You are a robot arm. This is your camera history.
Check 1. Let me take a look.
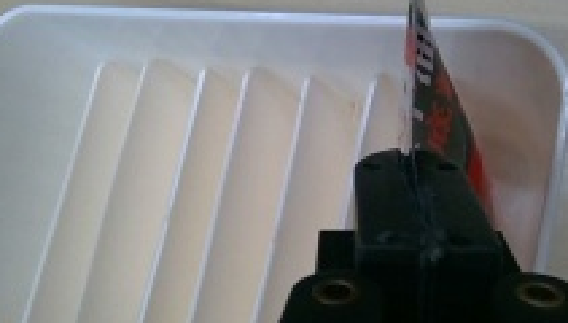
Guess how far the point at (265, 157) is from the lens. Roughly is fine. 231 mm.
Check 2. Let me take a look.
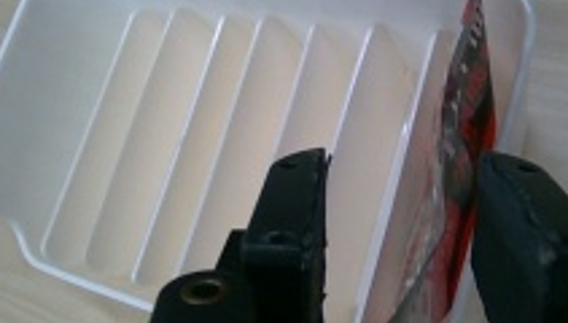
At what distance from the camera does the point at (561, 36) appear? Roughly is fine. 257 mm.
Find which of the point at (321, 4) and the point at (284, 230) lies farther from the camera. The point at (321, 4).
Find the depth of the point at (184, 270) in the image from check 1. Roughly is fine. 226 mm.
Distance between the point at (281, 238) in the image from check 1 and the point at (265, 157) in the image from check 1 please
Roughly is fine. 36 mm.
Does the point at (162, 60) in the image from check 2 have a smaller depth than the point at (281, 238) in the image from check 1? No.
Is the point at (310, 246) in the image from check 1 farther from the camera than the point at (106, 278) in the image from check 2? No.
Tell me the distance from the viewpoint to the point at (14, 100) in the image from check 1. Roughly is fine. 263 mm.
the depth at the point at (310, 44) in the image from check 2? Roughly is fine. 242 mm.
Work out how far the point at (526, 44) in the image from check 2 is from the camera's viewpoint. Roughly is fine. 173 mm.
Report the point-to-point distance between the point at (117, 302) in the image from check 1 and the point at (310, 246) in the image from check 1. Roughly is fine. 80 mm.
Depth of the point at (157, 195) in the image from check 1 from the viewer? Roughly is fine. 243 mm.
